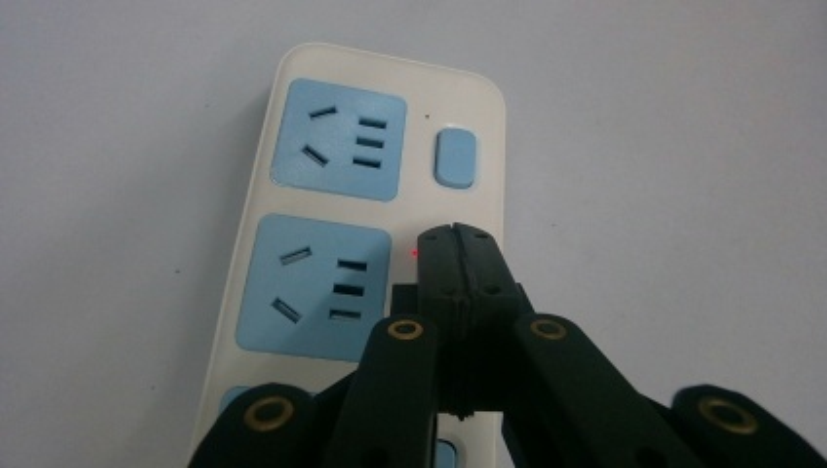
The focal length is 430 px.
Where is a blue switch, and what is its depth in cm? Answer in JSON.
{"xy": [455, 168], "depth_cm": 12.1}
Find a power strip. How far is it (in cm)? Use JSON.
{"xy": [381, 168], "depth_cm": 11.8}
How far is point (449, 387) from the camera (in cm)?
7.8
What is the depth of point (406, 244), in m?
0.114
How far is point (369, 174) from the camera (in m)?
0.117
